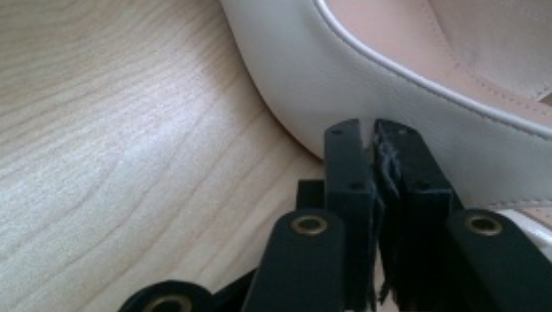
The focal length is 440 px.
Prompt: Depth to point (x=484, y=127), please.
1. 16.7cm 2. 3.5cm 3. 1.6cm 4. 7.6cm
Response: 4

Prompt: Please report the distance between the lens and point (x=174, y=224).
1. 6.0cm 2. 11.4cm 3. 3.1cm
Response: 2

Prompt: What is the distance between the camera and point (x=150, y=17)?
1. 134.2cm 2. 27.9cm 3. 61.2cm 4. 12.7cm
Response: 4

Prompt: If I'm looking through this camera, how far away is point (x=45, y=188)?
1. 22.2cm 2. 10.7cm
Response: 2

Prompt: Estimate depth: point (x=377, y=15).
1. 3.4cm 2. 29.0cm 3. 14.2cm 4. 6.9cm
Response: 3

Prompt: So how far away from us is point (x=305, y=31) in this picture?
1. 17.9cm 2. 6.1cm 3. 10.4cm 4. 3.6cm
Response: 3

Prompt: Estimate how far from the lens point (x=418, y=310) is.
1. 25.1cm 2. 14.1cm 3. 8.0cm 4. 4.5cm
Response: 3

